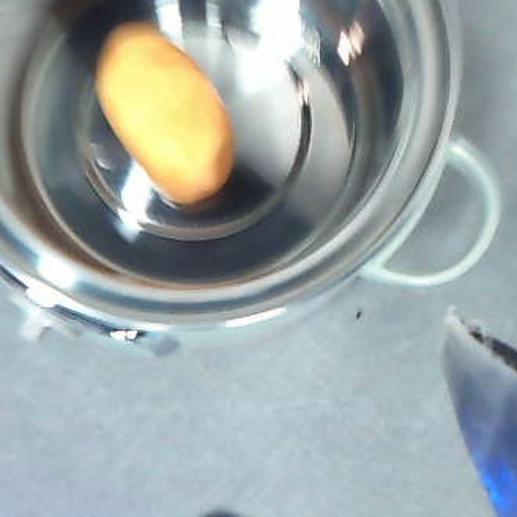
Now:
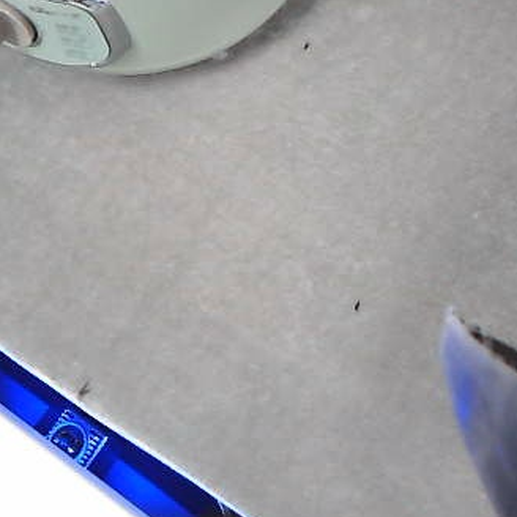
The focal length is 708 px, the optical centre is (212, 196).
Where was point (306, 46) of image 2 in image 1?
[358, 315]
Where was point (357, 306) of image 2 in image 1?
out of view
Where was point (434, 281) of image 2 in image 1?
out of view
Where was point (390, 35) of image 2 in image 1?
[447, 315]
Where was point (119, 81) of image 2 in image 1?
hidden
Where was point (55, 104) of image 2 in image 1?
[87, 346]
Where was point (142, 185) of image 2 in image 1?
[169, 452]
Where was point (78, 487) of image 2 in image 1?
out of view
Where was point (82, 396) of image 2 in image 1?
out of view
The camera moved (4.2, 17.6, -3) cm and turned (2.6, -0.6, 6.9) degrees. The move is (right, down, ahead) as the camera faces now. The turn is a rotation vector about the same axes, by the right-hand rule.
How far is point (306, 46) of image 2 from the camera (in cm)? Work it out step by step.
Same point in image 1: (358, 315)
Lens distortion: small
With the camera's turn undone = (358, 315) rotated by (-2.6, 0.6, -6.9) degrees = (382, 329)
Parallax in y = 329 − 46 = 283 px
Pixels from centre = 329 − 196 = 133 px
Depth = (focal length × move down − pixels from centre × move ahead) / parallax = (708 × 17.6 − 133 × (-3)) / 283 = (12460.8 − (-399)) / 283 = 12859.8 / 283 = 45.4 cm
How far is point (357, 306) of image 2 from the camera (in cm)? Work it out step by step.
Same point in image 1: out of view, so can't triangulate
Depth ≈ 41.1 cm
